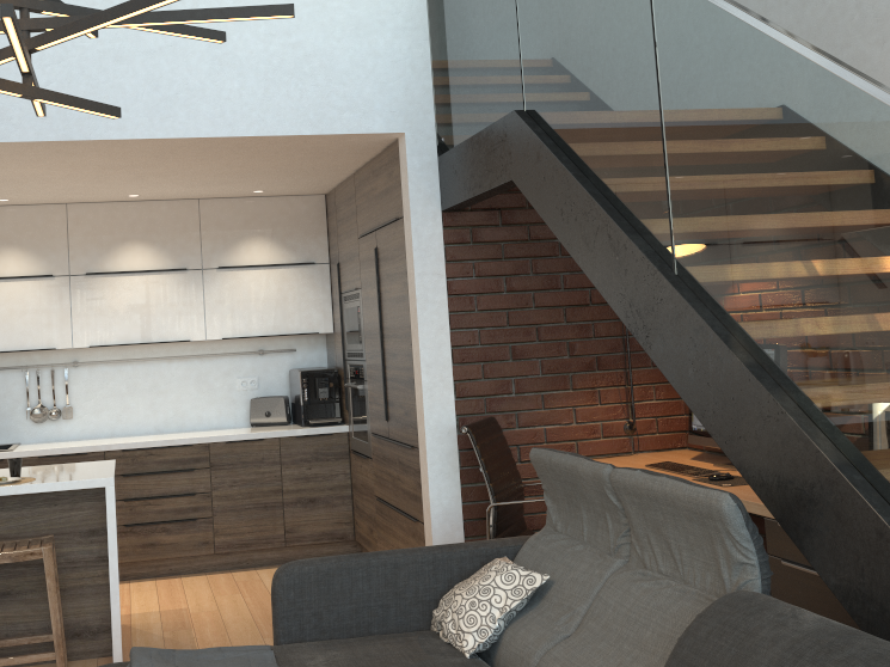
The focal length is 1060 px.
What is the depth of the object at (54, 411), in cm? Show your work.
Opposite edges: (50, 369), (50, 420)
Real size ≈ 33.9 cm
Size in the image = 420 - 369 = 51 px
Distance = focal length · real size / size in the image = 1060 · 33.9 / 51 = 704.6 cm
